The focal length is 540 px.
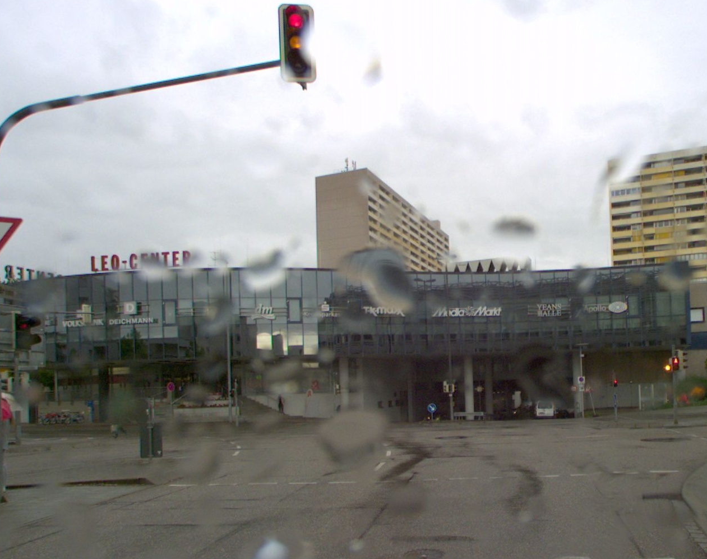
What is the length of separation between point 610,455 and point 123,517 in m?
9.29

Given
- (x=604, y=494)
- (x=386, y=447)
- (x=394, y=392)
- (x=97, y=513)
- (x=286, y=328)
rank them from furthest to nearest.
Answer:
1. (x=394, y=392)
2. (x=286, y=328)
3. (x=386, y=447)
4. (x=97, y=513)
5. (x=604, y=494)

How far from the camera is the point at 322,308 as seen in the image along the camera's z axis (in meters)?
45.0

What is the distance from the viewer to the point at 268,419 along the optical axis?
4535 cm

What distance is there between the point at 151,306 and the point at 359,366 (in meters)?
17.9

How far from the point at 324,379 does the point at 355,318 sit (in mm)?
7407

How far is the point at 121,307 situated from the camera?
1827 inches

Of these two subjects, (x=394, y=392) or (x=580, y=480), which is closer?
(x=580, y=480)

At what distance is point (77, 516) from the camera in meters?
7.33

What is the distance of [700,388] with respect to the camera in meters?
40.1

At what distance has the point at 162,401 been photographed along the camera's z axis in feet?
159

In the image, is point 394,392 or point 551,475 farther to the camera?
point 394,392

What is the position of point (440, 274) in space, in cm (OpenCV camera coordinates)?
(760, -41, 4704)

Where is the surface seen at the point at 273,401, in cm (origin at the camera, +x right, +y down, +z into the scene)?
(-690, 1063, 4865)

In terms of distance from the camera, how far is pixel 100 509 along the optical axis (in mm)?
7679

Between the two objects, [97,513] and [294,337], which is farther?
[294,337]

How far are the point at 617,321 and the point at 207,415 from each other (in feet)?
114

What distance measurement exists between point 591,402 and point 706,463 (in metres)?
45.9

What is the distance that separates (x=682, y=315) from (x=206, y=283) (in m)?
38.7

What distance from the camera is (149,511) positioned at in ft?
24.5

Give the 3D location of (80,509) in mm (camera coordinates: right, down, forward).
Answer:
(-3685, 3116, 7679)

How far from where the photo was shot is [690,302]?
41.8 meters

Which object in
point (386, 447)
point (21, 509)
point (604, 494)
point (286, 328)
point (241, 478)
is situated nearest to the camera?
point (604, 494)
